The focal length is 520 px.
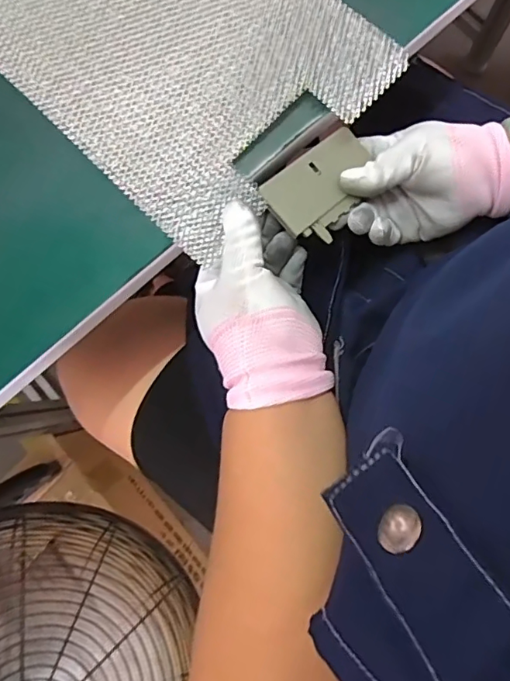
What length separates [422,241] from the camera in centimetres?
37.1

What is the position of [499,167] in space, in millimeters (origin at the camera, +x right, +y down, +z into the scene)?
(164, -116, 316)

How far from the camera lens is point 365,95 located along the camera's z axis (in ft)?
1.06

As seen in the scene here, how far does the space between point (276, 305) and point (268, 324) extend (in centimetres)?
1.2

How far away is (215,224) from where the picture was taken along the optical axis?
34.5 centimetres

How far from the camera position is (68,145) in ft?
1.16

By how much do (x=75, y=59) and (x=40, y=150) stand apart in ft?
0.24

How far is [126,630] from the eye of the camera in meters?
0.69

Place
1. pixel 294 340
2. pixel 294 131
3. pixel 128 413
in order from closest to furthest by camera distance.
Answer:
pixel 294 340
pixel 294 131
pixel 128 413

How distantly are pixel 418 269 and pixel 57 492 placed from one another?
30.46 inches

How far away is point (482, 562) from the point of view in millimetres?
148

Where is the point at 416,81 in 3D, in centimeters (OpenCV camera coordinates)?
(15.4, -24.8, 44.8)

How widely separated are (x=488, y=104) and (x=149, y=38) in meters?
0.30

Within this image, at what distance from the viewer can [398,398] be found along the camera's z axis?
0.24 m

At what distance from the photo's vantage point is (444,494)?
0.17 metres

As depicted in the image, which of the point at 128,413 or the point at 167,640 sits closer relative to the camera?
the point at 128,413

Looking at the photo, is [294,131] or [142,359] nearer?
[294,131]

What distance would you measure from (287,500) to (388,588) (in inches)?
4.96

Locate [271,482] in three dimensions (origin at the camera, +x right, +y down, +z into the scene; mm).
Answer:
(11, 72, 289)

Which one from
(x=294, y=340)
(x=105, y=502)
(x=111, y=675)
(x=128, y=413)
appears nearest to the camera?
(x=294, y=340)

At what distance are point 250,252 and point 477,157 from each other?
0.535ft

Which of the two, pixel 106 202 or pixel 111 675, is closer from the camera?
pixel 106 202

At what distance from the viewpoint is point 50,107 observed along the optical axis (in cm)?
35.7
